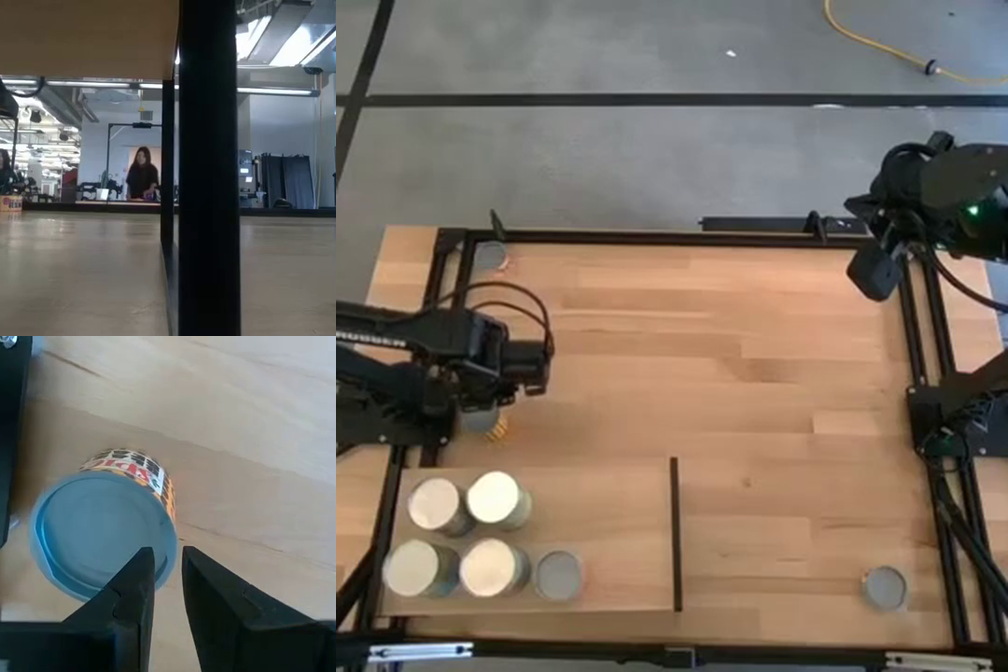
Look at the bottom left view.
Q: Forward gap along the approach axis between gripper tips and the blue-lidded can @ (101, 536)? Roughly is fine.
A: I'd say 0.02 meters.
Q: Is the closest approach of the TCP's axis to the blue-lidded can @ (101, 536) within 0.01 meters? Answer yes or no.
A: no
